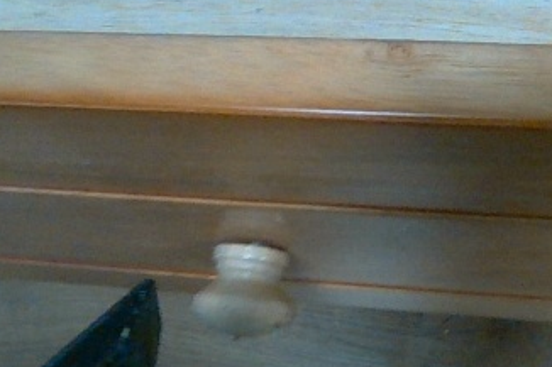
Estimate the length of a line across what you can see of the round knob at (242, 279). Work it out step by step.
Physical span ≈ 2.1 cm
Endpoints: (242, 244), (242, 335)
Span in pixels = 335 - 244 = 91 px
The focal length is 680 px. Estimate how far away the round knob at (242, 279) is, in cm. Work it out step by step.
Depth = focal length · physical span / span in pixels = 680 · 2.1 / 91 = 15.7 cm
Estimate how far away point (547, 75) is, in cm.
9.6
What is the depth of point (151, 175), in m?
0.129
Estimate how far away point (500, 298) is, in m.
0.191
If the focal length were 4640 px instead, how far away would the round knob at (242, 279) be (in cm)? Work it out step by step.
Depth = focal length · physical span / span in pixels = 4640 · 2.1 / 91 = 107.1 cm
